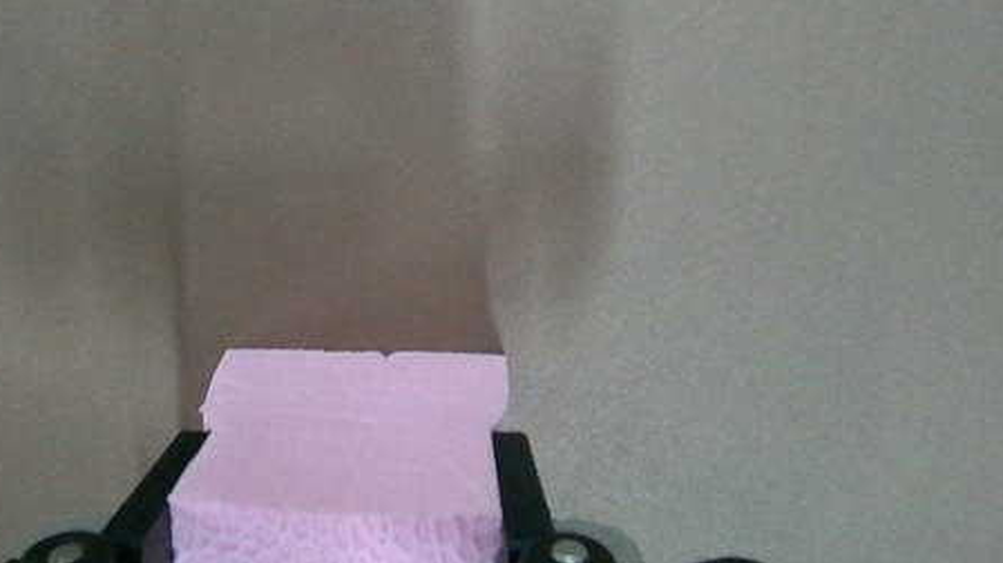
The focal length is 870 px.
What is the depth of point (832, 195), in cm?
17.3
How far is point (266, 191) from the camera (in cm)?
17.8
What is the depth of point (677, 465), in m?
0.185
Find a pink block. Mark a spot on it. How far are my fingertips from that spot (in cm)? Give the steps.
Where the fingertips would meet: pixel (348, 509), depth ≈ 16.4 cm
Pink block: pixel (338, 535), depth ≈ 12.4 cm
Ahead = object depth - fingertip depth = 12.4 - 16.4 = -4.0 cm
Right of the fingertips ≈ 0.1 cm
Down from the fingertips ≈ -1.2 cm
Total distance = √(ahead² + right² + down²) = √((-4.0)² + 0.1² + (-1.2)²) = 4.2 cm
